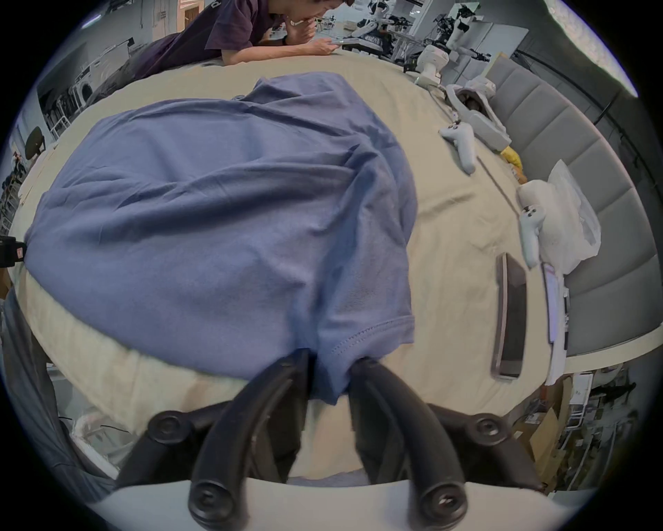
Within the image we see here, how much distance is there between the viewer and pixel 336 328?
0.11 metres

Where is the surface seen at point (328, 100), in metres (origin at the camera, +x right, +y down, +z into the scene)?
(-0.005, -0.222, 0.201)

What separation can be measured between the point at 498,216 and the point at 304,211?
0.31 meters

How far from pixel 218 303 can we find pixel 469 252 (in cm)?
24.8

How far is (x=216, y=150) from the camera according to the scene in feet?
0.47

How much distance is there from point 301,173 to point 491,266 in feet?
0.80

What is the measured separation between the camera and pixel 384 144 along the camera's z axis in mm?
193

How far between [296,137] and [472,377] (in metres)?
0.30

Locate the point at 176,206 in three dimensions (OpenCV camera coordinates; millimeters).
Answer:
(-116, -44, 112)

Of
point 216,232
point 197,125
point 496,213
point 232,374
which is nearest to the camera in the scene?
point 232,374

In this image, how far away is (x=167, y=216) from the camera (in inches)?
4.33

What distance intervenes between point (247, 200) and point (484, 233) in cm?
28.1

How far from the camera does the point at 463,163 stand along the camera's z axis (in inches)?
9.95

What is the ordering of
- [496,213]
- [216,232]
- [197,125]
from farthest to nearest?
[496,213] > [197,125] > [216,232]

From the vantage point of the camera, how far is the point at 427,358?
0.459 feet

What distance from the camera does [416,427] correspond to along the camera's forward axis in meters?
0.04

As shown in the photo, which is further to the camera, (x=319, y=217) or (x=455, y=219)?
(x=455, y=219)

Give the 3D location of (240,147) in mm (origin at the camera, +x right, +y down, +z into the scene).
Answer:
(-86, -111, 150)

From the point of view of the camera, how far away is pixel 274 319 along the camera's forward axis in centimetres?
12.0

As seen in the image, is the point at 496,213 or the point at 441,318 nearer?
the point at 441,318

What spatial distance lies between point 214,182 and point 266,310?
0.11 metres

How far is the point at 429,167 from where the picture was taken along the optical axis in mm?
224

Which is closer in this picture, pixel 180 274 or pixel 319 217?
pixel 180 274
